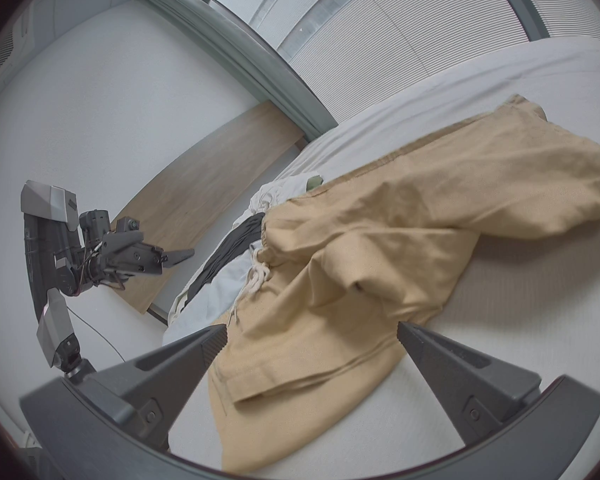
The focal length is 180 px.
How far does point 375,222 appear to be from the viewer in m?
0.127

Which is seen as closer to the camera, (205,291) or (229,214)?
(205,291)

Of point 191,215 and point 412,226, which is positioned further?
point 191,215

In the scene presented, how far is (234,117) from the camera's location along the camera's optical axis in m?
1.039

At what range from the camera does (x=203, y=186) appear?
0.872 m

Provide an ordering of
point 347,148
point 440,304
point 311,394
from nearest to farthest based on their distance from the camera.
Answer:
point 440,304, point 311,394, point 347,148

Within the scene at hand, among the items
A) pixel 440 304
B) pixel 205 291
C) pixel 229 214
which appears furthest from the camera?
pixel 229 214

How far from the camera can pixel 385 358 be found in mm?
92

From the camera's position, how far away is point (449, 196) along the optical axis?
0.255 feet

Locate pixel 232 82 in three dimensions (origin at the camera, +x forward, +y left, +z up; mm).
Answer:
(1033, 516, 1150)

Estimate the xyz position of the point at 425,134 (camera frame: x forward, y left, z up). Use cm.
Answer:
(22.2, -19.6, 16.7)

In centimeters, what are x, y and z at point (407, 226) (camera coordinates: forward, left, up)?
(10.2, -6.6, 0.8)

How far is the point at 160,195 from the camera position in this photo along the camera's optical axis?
2.493 ft

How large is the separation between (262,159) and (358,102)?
2.379 feet

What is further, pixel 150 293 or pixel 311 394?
pixel 150 293

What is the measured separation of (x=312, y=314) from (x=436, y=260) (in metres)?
0.115

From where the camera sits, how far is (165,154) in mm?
800

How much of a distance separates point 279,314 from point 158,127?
1.219 meters

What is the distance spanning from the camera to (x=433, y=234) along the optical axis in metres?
0.082

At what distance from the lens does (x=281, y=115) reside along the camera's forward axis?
116.9cm

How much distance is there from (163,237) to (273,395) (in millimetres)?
901

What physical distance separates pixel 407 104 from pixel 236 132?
0.970m

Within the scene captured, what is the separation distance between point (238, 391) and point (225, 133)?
1.200 metres
